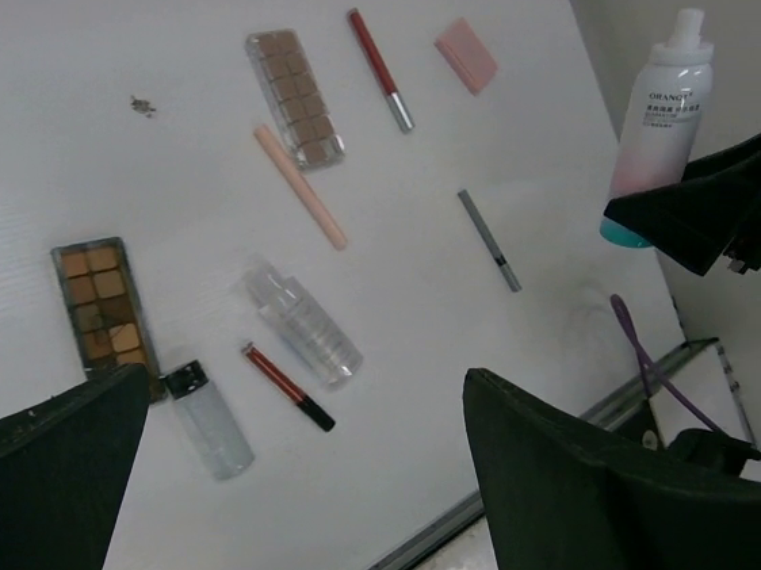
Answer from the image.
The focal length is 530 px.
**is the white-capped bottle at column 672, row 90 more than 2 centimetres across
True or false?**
true

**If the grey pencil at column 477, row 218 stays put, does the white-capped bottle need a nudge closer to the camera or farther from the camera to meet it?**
farther

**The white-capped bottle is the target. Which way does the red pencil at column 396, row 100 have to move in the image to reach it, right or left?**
right

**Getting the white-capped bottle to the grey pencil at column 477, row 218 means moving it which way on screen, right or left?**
left

